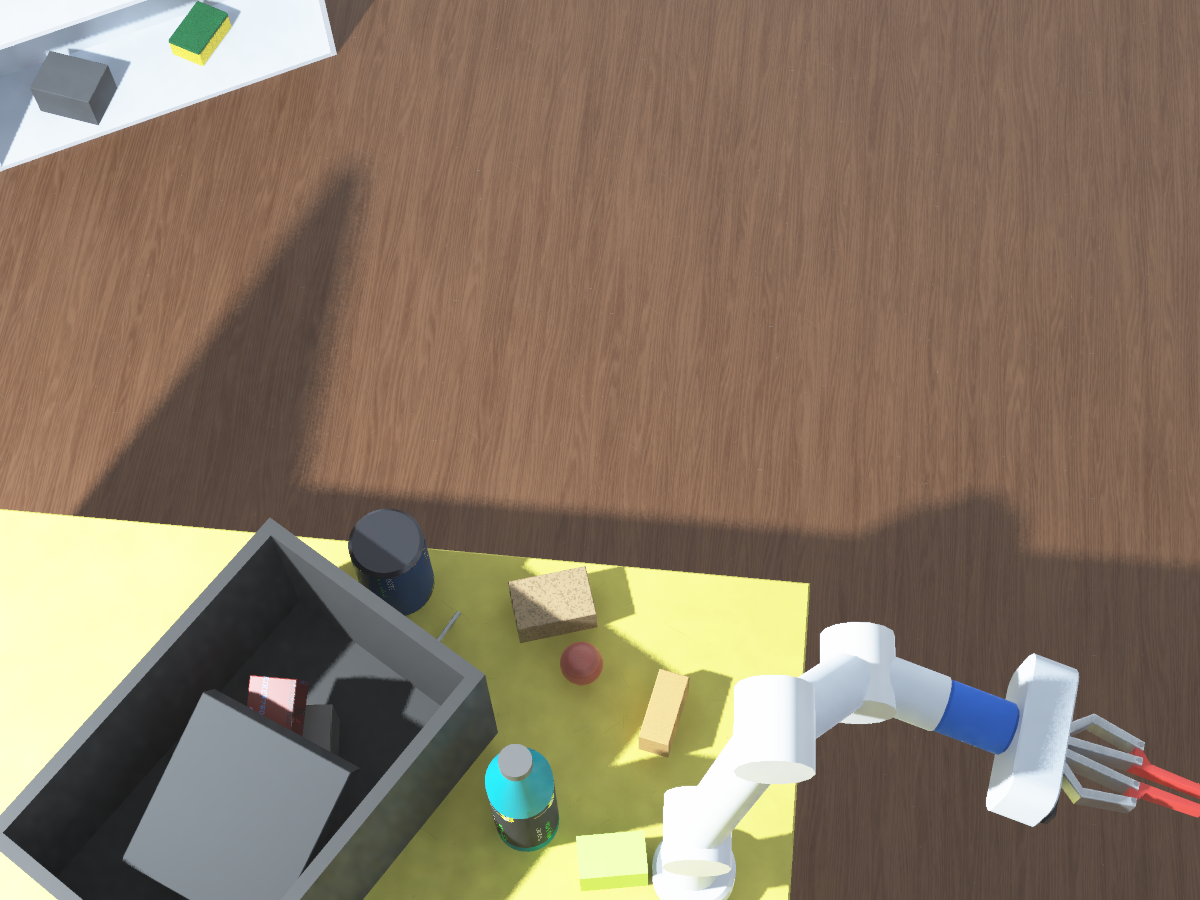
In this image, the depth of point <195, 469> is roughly 9.1 feet.
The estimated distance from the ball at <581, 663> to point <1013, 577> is 3.3 feet.
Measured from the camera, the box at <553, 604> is 6.3 feet away.
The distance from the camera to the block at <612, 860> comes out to 5.8 feet.
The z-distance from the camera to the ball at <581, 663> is 6.1 feet.
